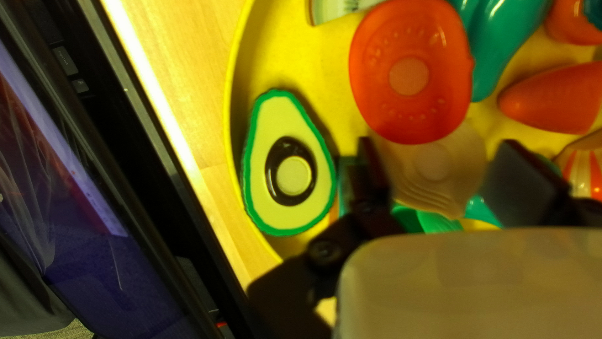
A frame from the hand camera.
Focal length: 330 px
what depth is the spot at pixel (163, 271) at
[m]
~0.179 metres.
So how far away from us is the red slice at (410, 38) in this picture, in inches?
~4.8 inches.
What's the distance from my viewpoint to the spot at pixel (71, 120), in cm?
~13.7 centimetres.
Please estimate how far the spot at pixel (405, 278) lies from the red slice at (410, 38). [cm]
~9.1 centimetres.
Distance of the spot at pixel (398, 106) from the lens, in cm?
~13.9 centimetres.
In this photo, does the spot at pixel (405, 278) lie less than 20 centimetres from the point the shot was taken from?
Yes.
